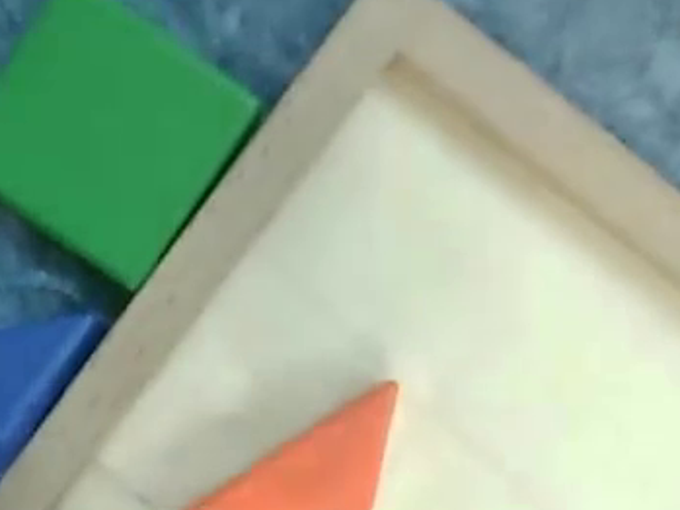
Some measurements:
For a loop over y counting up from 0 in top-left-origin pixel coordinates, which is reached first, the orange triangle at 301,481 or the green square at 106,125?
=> the green square
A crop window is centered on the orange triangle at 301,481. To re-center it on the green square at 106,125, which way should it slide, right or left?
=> left
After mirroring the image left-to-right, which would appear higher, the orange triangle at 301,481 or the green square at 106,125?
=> the green square
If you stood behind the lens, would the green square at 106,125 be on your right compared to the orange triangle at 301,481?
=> no
